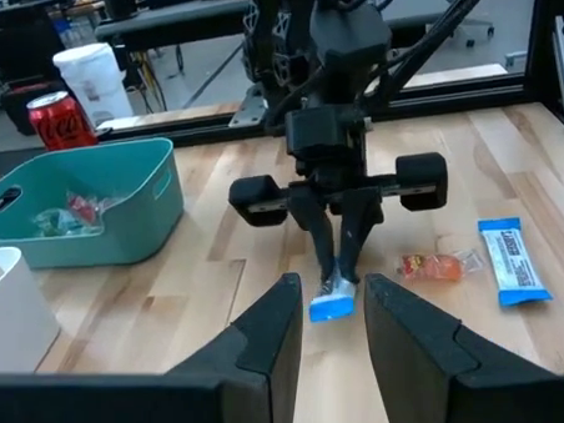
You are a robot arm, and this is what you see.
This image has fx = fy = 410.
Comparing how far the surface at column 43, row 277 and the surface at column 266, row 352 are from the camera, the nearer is the surface at column 266, row 352.
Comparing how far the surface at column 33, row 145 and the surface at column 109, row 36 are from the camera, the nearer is the surface at column 109, row 36.
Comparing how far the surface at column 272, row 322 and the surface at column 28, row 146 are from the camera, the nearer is the surface at column 272, row 322.
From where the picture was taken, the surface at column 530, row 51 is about 51.5cm away.
